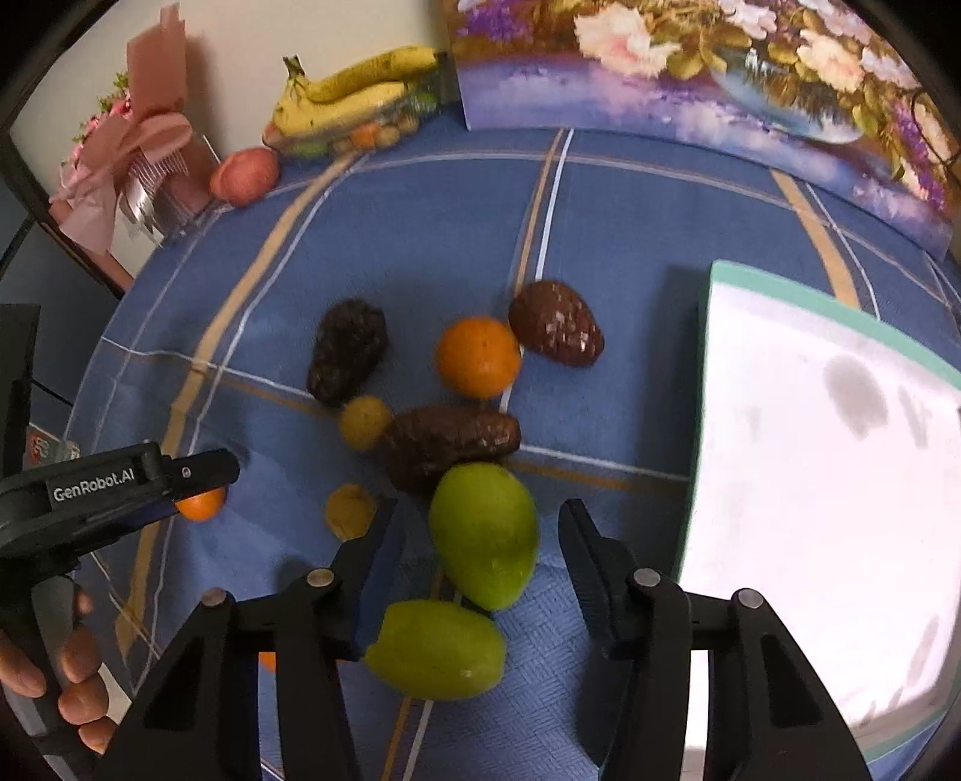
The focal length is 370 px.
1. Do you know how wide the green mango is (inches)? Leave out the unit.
1.4
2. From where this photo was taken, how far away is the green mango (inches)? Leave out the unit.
4.5
